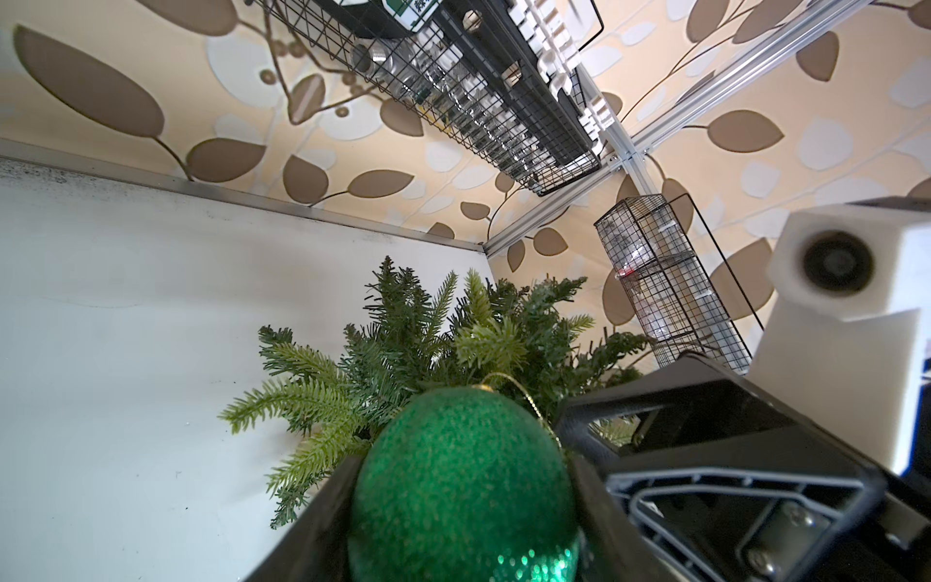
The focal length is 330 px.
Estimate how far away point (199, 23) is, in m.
0.30
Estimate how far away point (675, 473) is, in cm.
10.3
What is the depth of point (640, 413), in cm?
14.4
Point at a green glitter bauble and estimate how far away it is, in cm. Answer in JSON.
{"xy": [463, 506], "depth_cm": 6.5}
